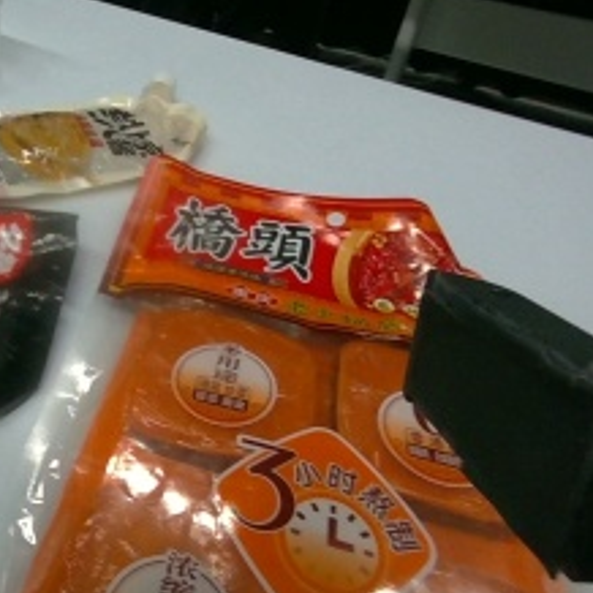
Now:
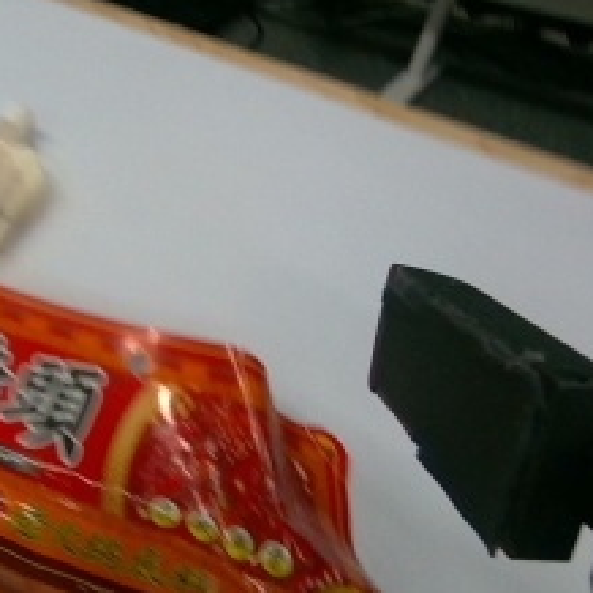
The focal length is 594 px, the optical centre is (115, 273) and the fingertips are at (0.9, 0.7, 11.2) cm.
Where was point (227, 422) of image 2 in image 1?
[416, 245]
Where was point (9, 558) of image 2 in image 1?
[294, 325]
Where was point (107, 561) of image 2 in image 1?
[361, 325]
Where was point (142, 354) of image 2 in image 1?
[337, 215]
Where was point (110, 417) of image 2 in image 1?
[324, 254]
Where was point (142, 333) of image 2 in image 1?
[334, 202]
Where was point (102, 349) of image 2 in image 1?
[305, 214]
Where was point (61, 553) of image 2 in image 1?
[328, 322]
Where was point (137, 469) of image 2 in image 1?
[355, 283]
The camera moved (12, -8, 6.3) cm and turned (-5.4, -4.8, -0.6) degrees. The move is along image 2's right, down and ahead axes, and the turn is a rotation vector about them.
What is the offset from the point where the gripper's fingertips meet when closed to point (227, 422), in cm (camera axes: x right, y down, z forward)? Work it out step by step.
Same point in image 1: (416, 245)
Lens distortion: small
Without the rotation = (416, 245) rotated by (5.4, 4.8, 0.6) degrees = (485, 189)
Disparity in x = 485 - 227 = 258 px
Pixels from centre = 485 - 115 = 370 px
Depth = (focal length * move right - pixels from centre * move ahead) / disparity = (594 * 12 - 370 * 6.3) / 258 = (7128 - 2331) / 258 = 4797 / 258 = 18.6 cm
Right of the camera = (x - centre x) * depth / focal length = (227 - 115) * 18.6 / 594 = 3.5 cm
Down from the camera = (y - centre y) * depth / focal length = (422 - 273) * 18.6 / 594 = 4.7 cm
From the fingertips = (right, down, depth) - fingertips = (3.5, 4.7, 18.6) - (0.9, 0.7, 11.2) = (2.6, 4.0, 7.4) cm
Is that point where the fingertips would close? no
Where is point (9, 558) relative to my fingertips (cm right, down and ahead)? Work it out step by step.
Same point in image 1: (294, 325)
Lens distortion: small
Without the rotation = (294, 325) rotated by (5.4, 4.8, 0.6) degrees = (349, 272)
Disparity in x = 349 - 9 = 340 px
Pixels from centre = 349 - 115 = 234 px
Depth = (focal length * move right - pixels from centre * move ahead) / disparity = (594 * 12 - 234 * 6.3) / 340 = (7128 - 1474.2) / 340 = 5653.8 / 340 = 16.6 cm
Right of the camera = (x - centre x) * depth / focal length = (9 - 115) * 16.6 / 594 = -3.0 cm
Down from the camera = (y - centre y) * depth / focal length = (558 - 273) * 16.6 / 594 = 8.0 cm
From the fingertips = (right, down, depth) - fingertips = (-3.0, 8.0, 16.6) - (0.9, 0.7, 11.2) = (-3.9, 7.3, 5.4) cm
Is that point where the fingertips would close? no
